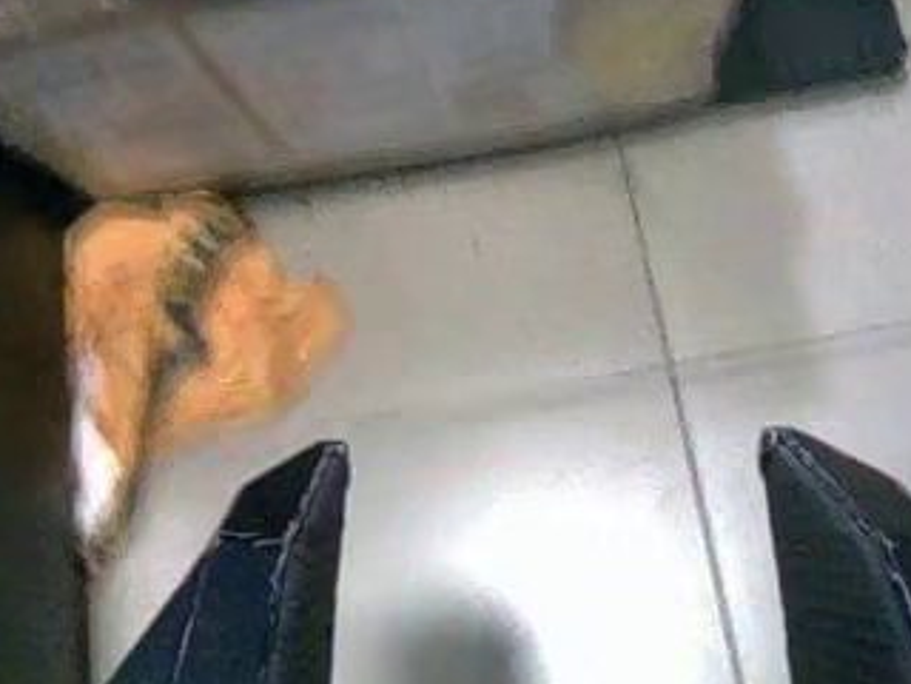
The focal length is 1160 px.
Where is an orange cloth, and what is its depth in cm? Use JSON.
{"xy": [177, 334], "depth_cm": 69.9}
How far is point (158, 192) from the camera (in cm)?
69.9
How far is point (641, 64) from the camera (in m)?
0.624
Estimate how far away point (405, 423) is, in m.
0.704
